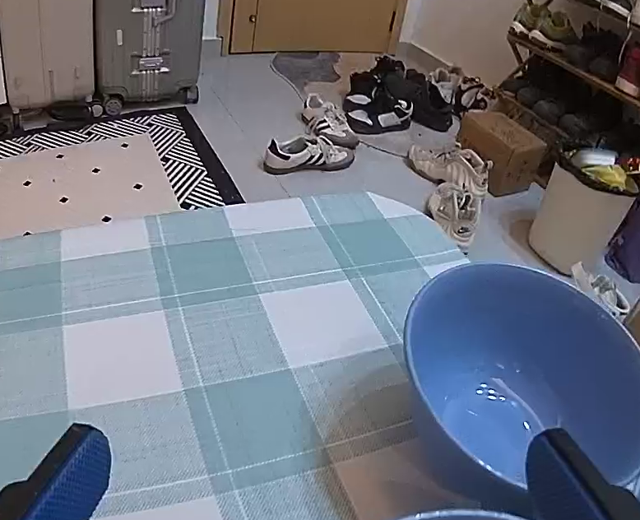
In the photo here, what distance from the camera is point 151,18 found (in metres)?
1.691

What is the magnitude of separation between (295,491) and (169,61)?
1.897 meters

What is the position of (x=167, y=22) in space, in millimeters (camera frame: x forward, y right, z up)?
(1734, -585, 924)

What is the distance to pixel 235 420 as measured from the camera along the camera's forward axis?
0.355m

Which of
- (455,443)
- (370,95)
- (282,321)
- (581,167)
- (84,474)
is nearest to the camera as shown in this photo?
(84,474)

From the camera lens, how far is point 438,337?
1.159ft

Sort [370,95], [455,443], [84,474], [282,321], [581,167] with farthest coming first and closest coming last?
[370,95], [581,167], [282,321], [455,443], [84,474]

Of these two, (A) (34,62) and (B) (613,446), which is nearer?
(B) (613,446)

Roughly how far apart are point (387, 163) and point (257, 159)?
50.4 centimetres

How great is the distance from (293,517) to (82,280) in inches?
11.37

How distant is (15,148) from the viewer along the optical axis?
165.6 cm

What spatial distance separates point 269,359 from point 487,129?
5.753 ft

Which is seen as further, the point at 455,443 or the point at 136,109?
the point at 136,109

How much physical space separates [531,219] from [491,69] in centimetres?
101.8

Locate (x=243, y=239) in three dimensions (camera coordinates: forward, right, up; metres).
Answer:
(0.519, -0.079, 0.022)

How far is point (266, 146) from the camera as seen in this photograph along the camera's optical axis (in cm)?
189.3

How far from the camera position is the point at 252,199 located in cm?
162.1

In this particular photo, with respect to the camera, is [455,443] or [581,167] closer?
[455,443]

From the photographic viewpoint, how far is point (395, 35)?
2.925m

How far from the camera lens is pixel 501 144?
1.834 m

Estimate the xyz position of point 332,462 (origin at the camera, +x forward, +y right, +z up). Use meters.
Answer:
(0.339, 0.009, -0.144)

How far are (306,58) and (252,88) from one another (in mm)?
623

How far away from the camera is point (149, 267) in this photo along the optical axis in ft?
1.523
